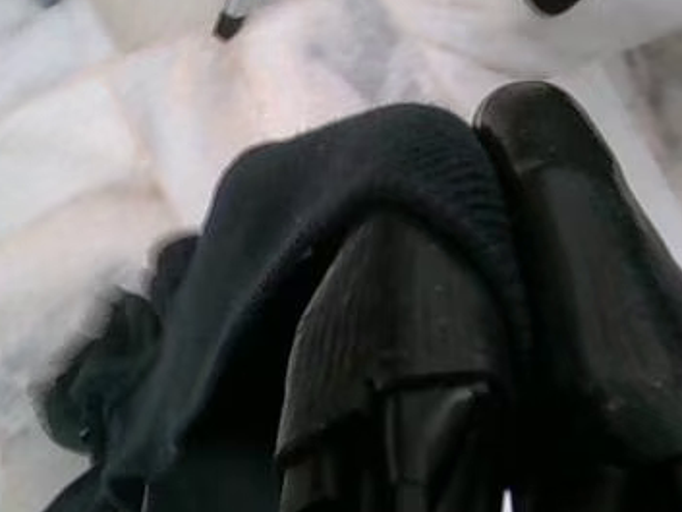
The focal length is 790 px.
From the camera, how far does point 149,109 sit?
855 mm

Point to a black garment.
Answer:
[317, 232]

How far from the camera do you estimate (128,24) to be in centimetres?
89.4

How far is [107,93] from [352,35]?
0.290 meters

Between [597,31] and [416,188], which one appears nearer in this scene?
[416,188]

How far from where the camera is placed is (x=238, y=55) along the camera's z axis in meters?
0.888

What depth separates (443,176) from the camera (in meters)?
0.066

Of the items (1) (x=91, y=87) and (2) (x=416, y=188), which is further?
(1) (x=91, y=87)

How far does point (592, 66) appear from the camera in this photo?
92.2 cm

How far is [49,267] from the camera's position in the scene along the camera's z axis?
78.5 cm

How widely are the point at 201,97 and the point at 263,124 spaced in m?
0.077

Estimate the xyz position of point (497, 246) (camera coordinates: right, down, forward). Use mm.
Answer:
(13, -1, 64)

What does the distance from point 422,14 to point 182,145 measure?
33.8 cm

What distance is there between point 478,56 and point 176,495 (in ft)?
2.792

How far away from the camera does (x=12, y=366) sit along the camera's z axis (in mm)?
757

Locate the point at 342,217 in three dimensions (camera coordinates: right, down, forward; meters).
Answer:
(0.000, -0.004, 0.070)

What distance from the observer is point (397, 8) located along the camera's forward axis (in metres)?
0.935
